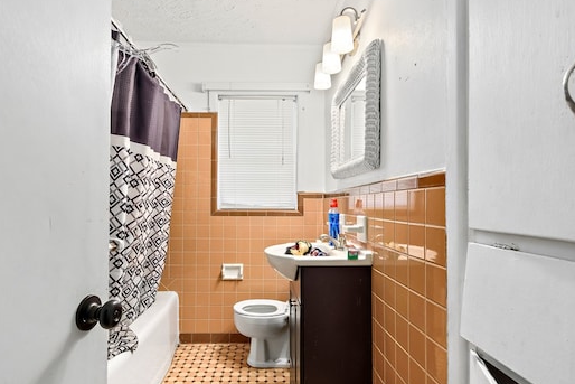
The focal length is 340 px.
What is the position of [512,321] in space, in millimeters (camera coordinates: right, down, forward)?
(380, 221, 597)

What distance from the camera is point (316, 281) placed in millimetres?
1493

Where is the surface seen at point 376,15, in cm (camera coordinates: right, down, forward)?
(39, -79, 160)

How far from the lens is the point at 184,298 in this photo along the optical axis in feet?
8.62

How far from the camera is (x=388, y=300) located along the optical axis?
1.31m

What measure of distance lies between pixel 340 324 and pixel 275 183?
1502mm

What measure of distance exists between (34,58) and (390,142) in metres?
1.24

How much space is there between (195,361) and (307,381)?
1192 mm

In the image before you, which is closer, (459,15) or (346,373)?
(459,15)

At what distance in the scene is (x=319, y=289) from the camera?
1.49m

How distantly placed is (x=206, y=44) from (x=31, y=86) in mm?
2540

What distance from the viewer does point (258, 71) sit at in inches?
110

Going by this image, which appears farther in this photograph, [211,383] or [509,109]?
[211,383]

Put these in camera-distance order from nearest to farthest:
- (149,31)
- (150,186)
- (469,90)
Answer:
(469,90) < (150,186) < (149,31)

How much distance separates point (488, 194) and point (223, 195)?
2267 millimetres

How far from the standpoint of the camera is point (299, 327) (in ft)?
5.05

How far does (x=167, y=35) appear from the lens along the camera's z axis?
8.60 feet

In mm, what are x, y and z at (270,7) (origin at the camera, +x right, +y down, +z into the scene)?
(-121, -1213, 2288)

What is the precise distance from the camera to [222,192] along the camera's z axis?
9.03 feet

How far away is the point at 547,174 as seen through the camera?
1.72 feet

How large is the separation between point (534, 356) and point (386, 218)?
2.87 ft

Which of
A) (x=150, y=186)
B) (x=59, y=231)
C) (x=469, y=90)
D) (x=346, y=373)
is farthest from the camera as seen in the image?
(x=150, y=186)

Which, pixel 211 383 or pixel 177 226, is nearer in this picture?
pixel 211 383
